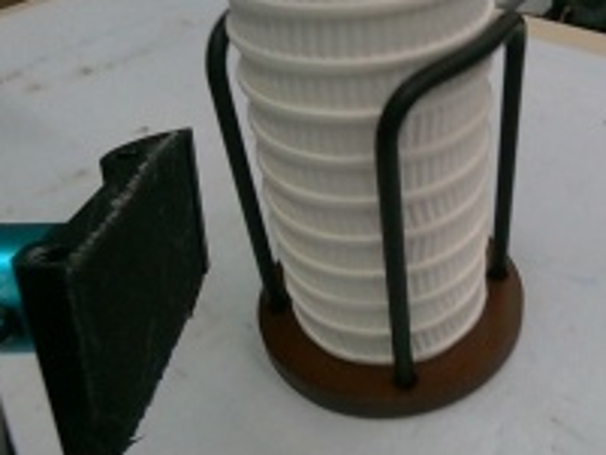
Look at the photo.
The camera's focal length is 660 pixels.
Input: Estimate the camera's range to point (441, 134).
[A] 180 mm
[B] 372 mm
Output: A
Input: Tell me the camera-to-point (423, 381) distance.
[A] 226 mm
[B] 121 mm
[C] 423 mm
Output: A
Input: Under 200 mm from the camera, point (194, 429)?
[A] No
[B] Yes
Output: A
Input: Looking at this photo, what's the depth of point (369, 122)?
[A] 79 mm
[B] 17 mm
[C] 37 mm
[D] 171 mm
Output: D
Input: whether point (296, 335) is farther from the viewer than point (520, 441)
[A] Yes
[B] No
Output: A
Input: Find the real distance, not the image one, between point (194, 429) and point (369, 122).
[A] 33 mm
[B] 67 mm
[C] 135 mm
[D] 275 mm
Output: C
